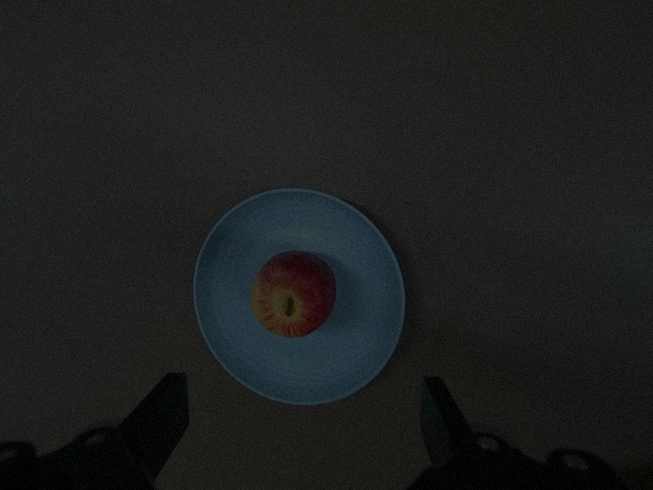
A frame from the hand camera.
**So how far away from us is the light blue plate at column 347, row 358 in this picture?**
Approximately 365 millimeters.

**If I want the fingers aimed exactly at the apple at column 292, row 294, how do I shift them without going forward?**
20 millimeters to the left and 13 millimeters up.

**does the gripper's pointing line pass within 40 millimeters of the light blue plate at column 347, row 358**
no

